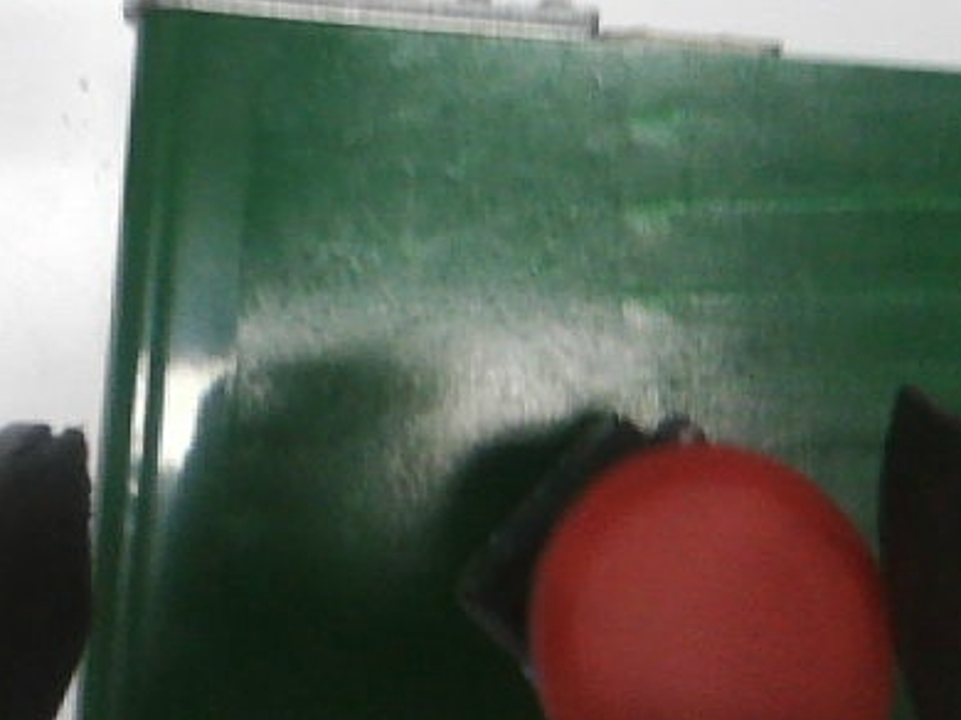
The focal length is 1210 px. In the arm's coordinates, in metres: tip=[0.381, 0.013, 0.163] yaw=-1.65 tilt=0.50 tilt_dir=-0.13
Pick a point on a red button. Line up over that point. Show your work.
Red button: pixel (708, 607)
Where the gripper would land: (453, 502)
Error right in the picture ≈ 0.022 m
Error up in the picture ≈ -0.002 m
Picture right, in the arm's axes = (cos(yaw), sin(yaw)) = (cos(-1.65), sin(-1.65)) = (-0.079, -0.997)
Picture up, in the arm's axes = (-sin(yaw), cos(yaw)) = (0.997, -0.079)
Move = error right × picture right + error up × picture up = 0.022 × (-0.079, -0.997) + (-0.002) × (0.997, -0.079) = (-0.004, -0.022) m
Goal = tip + move = (0.381, 0.013) + (-0.004, -0.022) = (0.377, -0.009) m
Distance to move = √((-0.004)² + (-0.022)²) = 0.022 m
Already lined up (within 0.02 m)? 0.022 ≥ 0.02, so no
